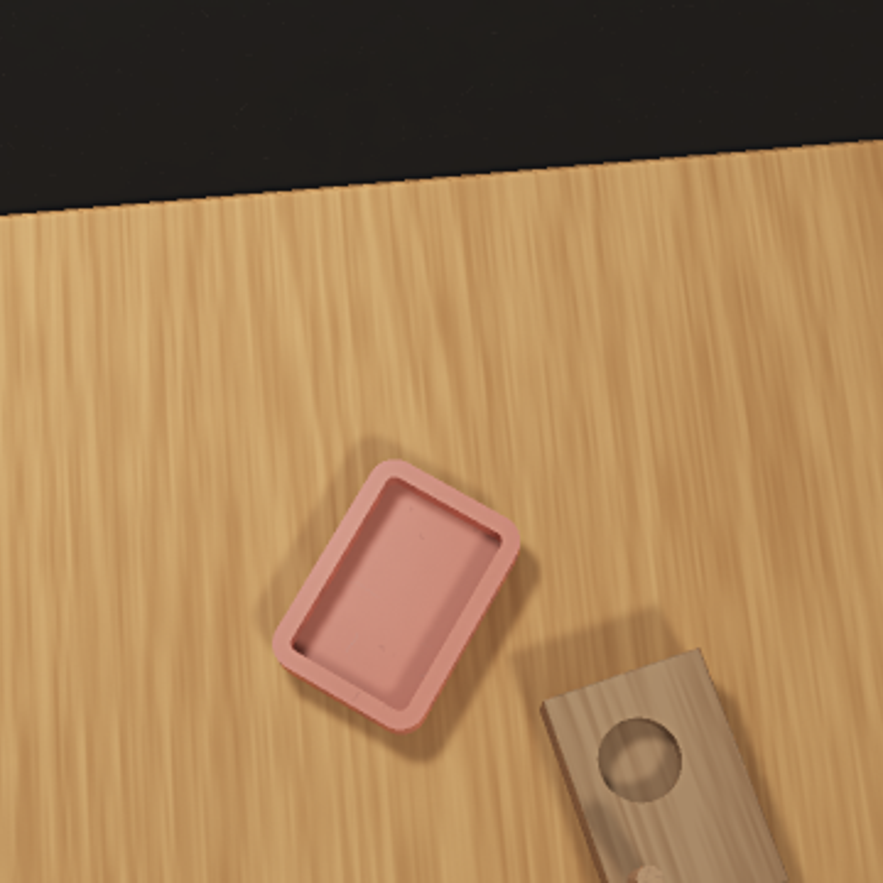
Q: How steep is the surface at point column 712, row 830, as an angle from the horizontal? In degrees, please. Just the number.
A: 0
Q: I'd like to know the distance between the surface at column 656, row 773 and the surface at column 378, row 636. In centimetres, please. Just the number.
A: 9.9
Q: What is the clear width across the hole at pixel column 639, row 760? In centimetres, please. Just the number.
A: 2.6
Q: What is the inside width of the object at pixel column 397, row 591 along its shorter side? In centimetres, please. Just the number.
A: 4.3
